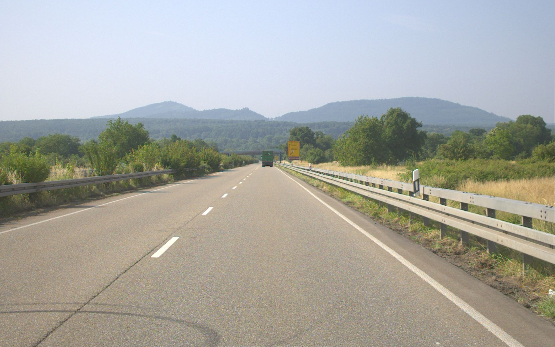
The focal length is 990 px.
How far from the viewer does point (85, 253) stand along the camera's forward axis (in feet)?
51.9

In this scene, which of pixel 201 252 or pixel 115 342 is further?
pixel 201 252

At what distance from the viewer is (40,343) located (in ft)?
26.7

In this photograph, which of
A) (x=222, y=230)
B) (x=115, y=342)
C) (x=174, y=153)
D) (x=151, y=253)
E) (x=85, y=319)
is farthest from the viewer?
(x=174, y=153)

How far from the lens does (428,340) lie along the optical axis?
831cm

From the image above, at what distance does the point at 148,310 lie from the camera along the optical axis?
991 centimetres

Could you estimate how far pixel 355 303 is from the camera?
10.4 m

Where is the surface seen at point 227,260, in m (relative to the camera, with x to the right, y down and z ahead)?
(-0.71, 1.33, 14.63)

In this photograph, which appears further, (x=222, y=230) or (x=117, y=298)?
(x=222, y=230)

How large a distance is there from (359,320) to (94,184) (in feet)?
107

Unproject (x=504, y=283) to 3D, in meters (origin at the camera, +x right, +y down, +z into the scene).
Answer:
(2.92, 1.44, 12.65)

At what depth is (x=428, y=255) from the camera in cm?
1544

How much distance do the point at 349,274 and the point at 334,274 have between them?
0.71ft

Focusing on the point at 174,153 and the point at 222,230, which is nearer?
the point at 222,230

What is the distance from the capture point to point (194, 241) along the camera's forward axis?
1799cm

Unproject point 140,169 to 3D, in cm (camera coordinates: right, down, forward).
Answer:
(-704, -3, 5168)

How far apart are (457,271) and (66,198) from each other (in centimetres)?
2257

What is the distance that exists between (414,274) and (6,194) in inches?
630

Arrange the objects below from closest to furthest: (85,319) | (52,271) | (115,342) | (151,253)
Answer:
1. (115,342)
2. (85,319)
3. (52,271)
4. (151,253)

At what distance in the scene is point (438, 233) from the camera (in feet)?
64.8

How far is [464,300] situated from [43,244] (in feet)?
30.1

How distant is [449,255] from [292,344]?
8.60m

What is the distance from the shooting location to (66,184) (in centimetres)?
3396
